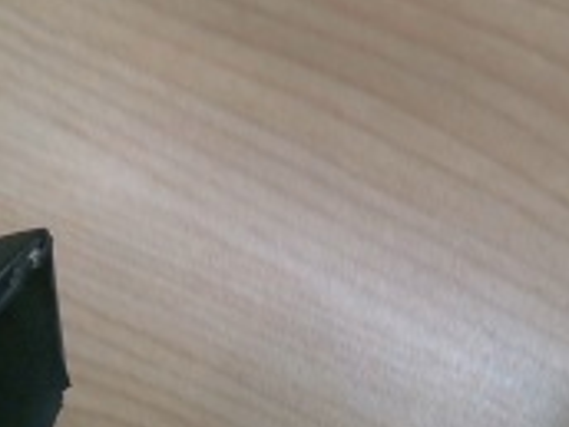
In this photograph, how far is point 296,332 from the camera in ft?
0.428

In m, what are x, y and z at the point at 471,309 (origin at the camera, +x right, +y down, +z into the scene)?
(0.034, 0.018, 0.130)

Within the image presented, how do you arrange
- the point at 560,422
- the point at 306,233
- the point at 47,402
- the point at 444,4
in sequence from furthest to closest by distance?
the point at 444,4 → the point at 306,233 → the point at 560,422 → the point at 47,402

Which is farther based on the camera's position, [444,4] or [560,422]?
[444,4]

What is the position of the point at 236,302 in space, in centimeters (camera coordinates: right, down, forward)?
(-0.9, 1.7, 13.4)

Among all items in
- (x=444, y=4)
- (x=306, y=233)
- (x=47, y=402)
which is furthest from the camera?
(x=444, y=4)

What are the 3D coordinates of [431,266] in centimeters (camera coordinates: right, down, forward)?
(2.8, 1.0, 13.4)

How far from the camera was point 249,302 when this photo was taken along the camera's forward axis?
0.439 feet

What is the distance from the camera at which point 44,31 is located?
0.167m

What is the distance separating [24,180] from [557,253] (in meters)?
0.107

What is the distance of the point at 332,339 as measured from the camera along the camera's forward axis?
0.129 meters

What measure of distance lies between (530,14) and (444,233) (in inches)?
2.33

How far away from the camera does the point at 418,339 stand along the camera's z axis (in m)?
0.128

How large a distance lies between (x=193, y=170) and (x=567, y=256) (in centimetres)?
7.5

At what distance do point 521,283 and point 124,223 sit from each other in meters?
0.077

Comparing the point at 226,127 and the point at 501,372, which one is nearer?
the point at 501,372

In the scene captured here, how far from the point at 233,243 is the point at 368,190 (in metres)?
0.029

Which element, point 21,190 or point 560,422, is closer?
point 560,422

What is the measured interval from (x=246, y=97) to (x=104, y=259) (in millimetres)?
46

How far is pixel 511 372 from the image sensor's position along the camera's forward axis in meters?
0.124

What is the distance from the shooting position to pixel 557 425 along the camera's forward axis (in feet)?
0.389

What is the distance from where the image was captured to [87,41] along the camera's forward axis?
165 millimetres

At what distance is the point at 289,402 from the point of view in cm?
12.5
